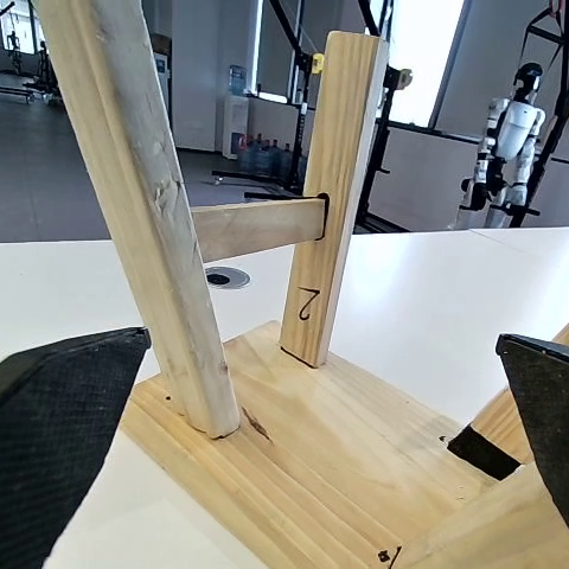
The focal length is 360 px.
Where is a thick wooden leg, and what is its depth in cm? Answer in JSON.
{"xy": [100, 46], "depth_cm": 11.2}
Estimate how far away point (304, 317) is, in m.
0.28
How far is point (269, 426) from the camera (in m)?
0.23
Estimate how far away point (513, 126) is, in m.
1.80
